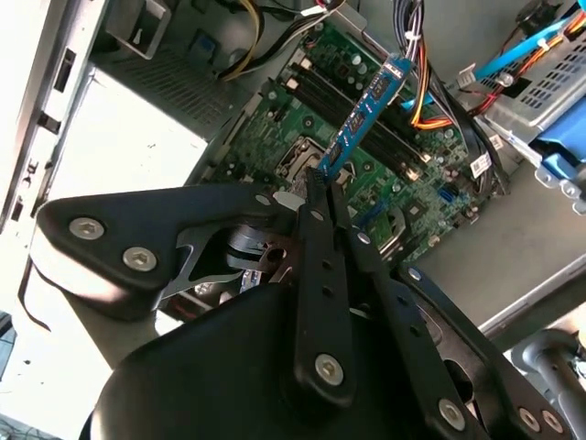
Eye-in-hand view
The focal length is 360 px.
does pixel (200, 209) exceed 14 cm in distance from the camera
Return a boolean.
Answer: false
does pixel (63, 55) exceed 30 cm in distance from the camera
Return a boolean.
Answer: false
does pixel (21, 395) exceed 300 cm in distance from the camera
Return a boolean.
Answer: false
